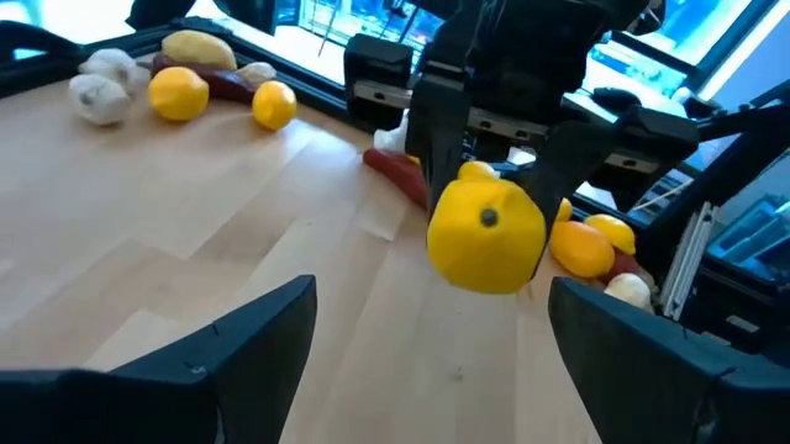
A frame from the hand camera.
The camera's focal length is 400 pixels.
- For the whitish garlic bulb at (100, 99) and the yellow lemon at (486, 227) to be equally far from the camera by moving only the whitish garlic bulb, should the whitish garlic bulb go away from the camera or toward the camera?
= toward the camera
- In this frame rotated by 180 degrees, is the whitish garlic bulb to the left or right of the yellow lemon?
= right
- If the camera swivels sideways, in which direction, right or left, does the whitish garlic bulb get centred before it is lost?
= left
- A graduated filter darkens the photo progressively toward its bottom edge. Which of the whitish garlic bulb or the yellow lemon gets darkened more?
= the yellow lemon
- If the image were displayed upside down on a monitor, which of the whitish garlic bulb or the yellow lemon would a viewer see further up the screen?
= the yellow lemon
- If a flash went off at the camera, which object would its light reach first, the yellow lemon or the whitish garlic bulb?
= the yellow lemon
